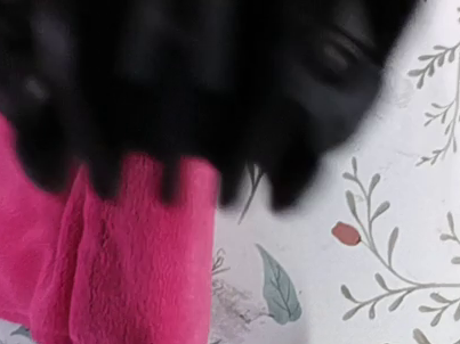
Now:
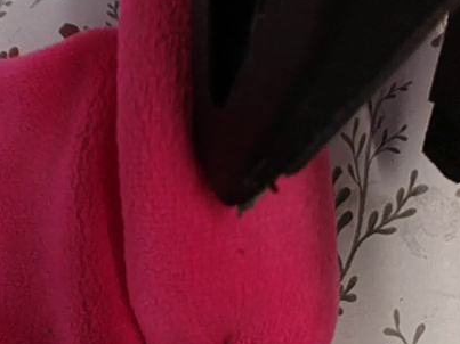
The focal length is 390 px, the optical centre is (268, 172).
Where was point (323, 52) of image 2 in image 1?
moved
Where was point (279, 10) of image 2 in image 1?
moved
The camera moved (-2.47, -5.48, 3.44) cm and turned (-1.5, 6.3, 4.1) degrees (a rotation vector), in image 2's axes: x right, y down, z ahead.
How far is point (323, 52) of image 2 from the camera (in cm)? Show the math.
Match in image 1: it moved, so can't triangulate
Depth by eye ≈ 3.2 cm
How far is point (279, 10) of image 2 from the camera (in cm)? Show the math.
Match in image 1: it moved, so can't triangulate
Depth by eye ≈ 3.4 cm
